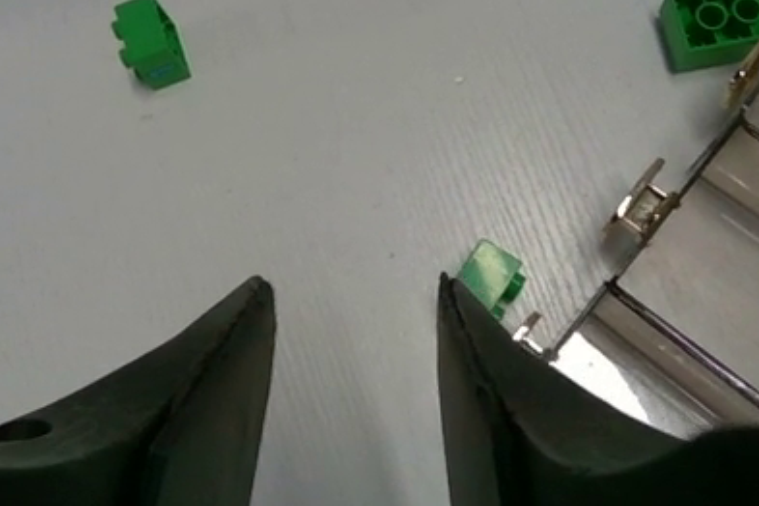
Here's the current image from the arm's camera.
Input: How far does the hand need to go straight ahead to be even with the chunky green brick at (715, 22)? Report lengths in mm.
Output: 202 mm.
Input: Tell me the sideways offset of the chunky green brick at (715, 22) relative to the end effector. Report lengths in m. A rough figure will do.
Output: 0.15 m to the right.
